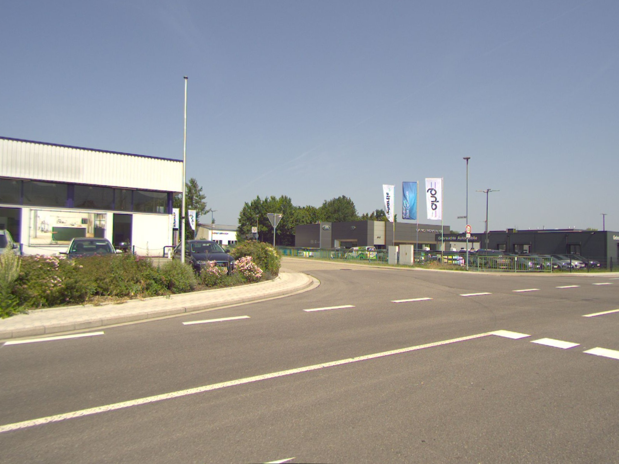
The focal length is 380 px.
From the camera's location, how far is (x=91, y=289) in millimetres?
9181

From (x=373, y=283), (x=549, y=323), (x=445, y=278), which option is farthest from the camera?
(x=445, y=278)

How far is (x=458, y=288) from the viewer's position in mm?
13683

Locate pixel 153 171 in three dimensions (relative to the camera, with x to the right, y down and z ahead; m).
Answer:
(-10.47, -3.91, 25.08)

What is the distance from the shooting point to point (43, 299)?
8.47 m

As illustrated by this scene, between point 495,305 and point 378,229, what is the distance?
59.5 m

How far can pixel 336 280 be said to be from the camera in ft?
52.6

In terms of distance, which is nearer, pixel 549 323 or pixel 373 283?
pixel 549 323

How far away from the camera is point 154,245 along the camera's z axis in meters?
25.5

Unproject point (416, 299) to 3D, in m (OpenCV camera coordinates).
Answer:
(2.96, 1.81, 10.75)

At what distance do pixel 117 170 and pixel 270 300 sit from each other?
60.0 feet

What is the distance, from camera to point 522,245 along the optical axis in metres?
53.1

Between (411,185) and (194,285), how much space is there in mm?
29734

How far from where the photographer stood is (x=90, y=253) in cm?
1072

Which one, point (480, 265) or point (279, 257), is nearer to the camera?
point (279, 257)

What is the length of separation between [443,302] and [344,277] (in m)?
7.29

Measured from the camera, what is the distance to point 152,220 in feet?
83.6

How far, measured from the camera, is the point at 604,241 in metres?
43.6

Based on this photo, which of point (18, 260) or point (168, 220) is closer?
point (18, 260)

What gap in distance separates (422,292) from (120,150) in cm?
2075

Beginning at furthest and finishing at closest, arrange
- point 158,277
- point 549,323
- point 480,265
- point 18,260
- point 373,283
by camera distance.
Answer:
point 480,265, point 373,283, point 158,277, point 18,260, point 549,323

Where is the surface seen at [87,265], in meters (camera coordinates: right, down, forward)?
(-5.84, 0.83, 9.75)

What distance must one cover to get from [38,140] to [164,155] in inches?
281
